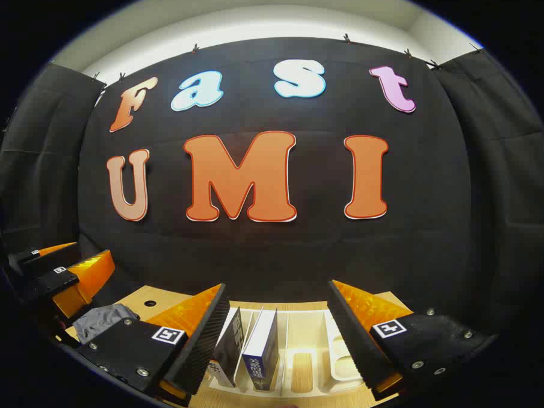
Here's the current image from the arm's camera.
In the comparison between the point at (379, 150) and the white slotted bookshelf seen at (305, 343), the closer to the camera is the white slotted bookshelf seen at (305, 343).
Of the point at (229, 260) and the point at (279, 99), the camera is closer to the point at (279, 99).
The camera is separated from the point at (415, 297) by 59.7 cm.
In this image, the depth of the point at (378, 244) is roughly 57.6 cm.
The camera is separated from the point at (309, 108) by 53.5 cm.
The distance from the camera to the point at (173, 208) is 62.7 cm.
